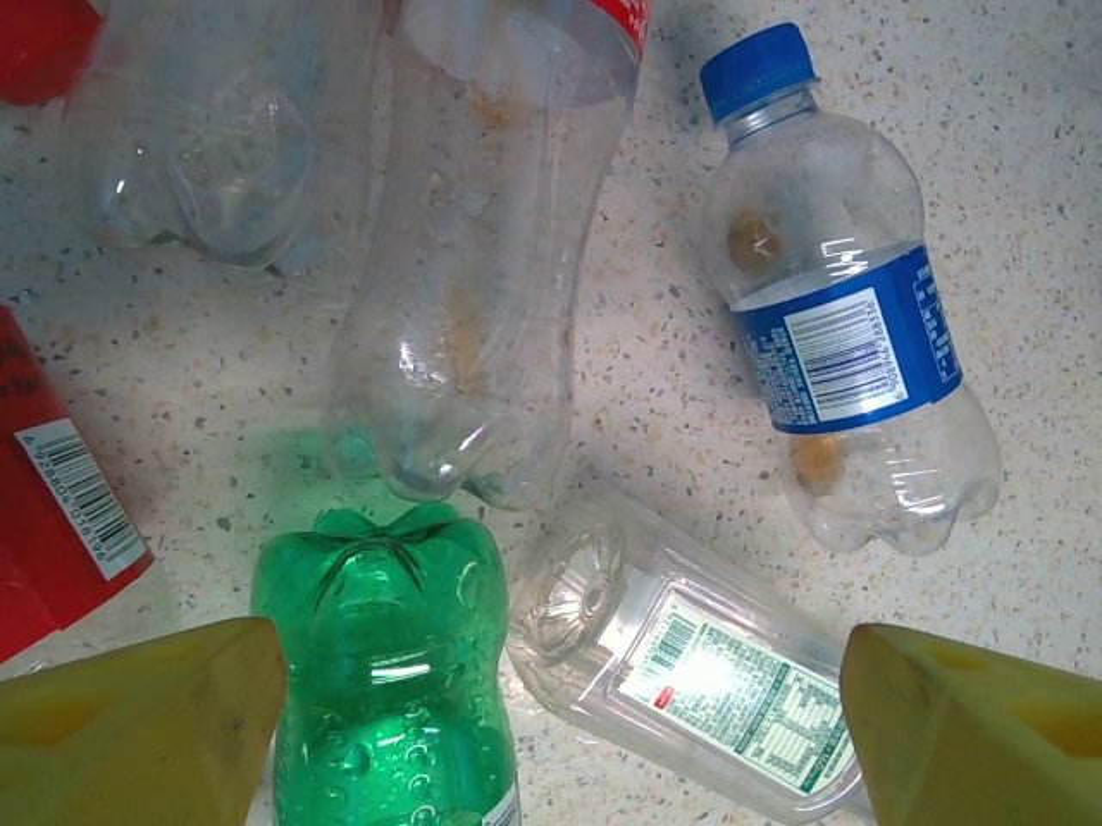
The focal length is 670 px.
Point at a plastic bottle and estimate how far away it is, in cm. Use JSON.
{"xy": [817, 258], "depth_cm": 18.3}
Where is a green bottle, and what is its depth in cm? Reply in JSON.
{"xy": [388, 615], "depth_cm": 14.8}
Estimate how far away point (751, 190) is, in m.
0.193
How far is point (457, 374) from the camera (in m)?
0.151
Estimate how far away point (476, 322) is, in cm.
15.5
